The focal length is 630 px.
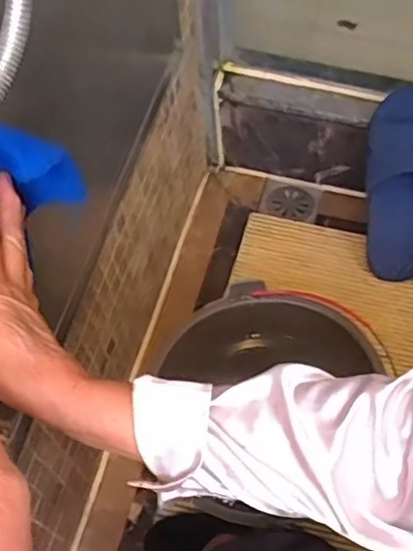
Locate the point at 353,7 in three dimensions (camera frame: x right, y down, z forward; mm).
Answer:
(340, -591, 1506)

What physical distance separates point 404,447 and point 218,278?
2.570ft

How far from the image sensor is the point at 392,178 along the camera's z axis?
973 mm

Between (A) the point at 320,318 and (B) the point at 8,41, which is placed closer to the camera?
(B) the point at 8,41

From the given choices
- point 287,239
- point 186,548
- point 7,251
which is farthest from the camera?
point 287,239

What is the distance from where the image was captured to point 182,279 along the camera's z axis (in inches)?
41.77

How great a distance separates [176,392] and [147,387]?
0.061ft

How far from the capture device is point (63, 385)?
15.86 inches

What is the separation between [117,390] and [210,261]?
70.9 cm

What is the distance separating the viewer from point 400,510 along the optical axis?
338 mm

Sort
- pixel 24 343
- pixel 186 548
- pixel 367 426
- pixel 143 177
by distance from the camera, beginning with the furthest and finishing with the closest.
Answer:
1. pixel 143 177
2. pixel 186 548
3. pixel 24 343
4. pixel 367 426

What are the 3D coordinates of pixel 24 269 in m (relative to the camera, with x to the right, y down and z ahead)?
(-0.126, -0.001, 0.470)

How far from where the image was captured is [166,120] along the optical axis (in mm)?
936

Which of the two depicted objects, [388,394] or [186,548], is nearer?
[388,394]

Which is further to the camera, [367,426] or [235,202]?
[235,202]

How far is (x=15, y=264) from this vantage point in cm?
45.8

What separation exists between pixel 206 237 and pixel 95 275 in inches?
15.47

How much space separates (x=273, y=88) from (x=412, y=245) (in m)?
0.35

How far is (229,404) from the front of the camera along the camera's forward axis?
396 millimetres

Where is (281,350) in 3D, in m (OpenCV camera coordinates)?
(0.098, 0.098, 0.807)

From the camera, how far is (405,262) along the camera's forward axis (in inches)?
40.70

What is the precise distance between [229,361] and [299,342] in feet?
0.31

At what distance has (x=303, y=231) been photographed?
1100 mm
